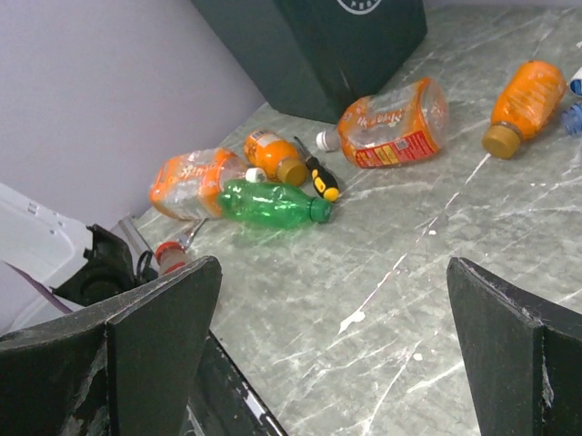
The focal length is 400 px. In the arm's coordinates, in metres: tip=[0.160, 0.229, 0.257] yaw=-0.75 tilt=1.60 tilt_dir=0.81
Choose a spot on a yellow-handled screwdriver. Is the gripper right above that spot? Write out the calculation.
Yellow-handled screwdriver: at (324, 182)
Where the gripper would land: (466, 426)
Gap right in the image ≈ -0.128 m
Gap up in the image ≈ 0.306 m
Image right, in the arm's axes = (cos(yaw), sin(yaw)) = (cos(-0.75), sin(-0.75)) = (0.732, -0.682)
Image up, in the arm's axes = (-sin(yaw), cos(yaw)) = (0.682, 0.732)
Move = gap right × image right + gap up × image up = -0.128 × (0.732, -0.682) + 0.306 × (0.682, 0.732) = (0.115, 0.311) m
Target = tip + move = (0.160, 0.229) + (0.115, 0.311) = (0.275, 0.540) m
Distance to move = √(0.115² + 0.311²) = 0.332 m
Lined up (within 0.02 m)? 0.332 ≥ 0.02, so no
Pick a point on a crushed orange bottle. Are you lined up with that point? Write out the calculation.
Crushed orange bottle: at (530, 97)
Where the gripper would land: (466, 426)
Gap right in the image ≈ 0.144 m
Gap up in the image ≈ 0.317 m
Image right, in the arm's axes = (cos(yaw), sin(yaw)) = (cos(-0.75), sin(-0.75)) = (0.732, -0.682)
Image up, in the arm's axes = (-sin(yaw), cos(yaw)) = (0.682, 0.732)
Move = gap right × image right + gap up × image up = 0.144 × (0.732, -0.682) + 0.317 × (0.682, 0.732) = (0.322, 0.134) m
Target = tip + move = (0.160, 0.229) + (0.322, 0.134) = (0.482, 0.363) m
Distance to move = √(0.322² + 0.134²) = 0.349 m
Lined up (within 0.02 m)? 0.349 ≥ 0.02, so no
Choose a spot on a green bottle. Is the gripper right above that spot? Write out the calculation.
Green bottle: at (273, 204)
Where the gripper would land: (466, 426)
Gap right in the image ≈ -0.193 m
Gap up in the image ≈ 0.275 m
Image right, in the arm's axes = (cos(yaw), sin(yaw)) = (cos(-0.75), sin(-0.75)) = (0.732, -0.682)
Image up, in the arm's axes = (-sin(yaw), cos(yaw)) = (0.682, 0.732)
Move = gap right × image right + gap up × image up = -0.193 × (0.732, -0.682) + 0.275 × (0.682, 0.732) = (0.046, 0.333) m
Target = tip + move = (0.160, 0.229) + (0.046, 0.333) = (0.206, 0.562) m
Distance to move = √(0.046² + 0.333²) = 0.336 m
Lined up (within 0.02 m)? 0.336 ≥ 0.02, so no
